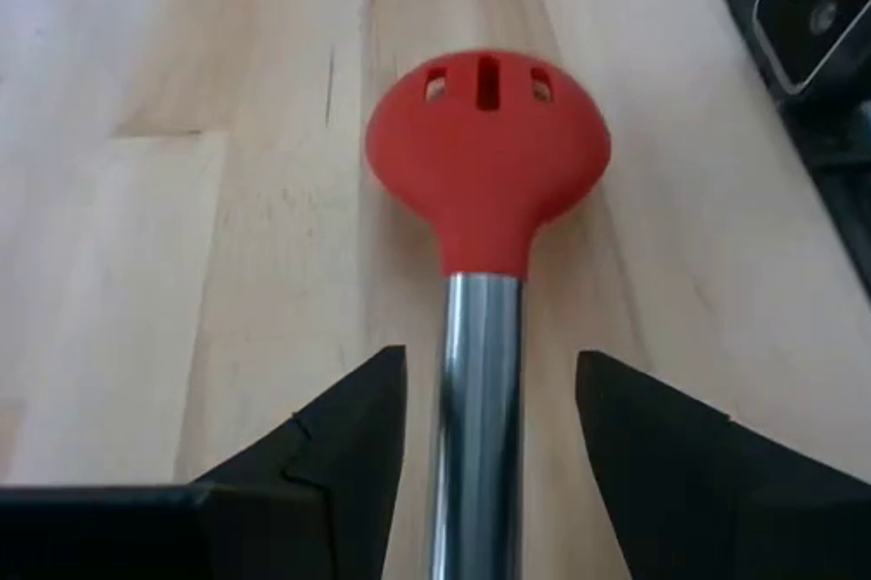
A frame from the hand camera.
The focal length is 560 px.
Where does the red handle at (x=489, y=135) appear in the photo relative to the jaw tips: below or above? above
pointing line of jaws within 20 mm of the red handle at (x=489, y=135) no
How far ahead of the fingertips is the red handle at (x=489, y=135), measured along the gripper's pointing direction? 4.5 cm
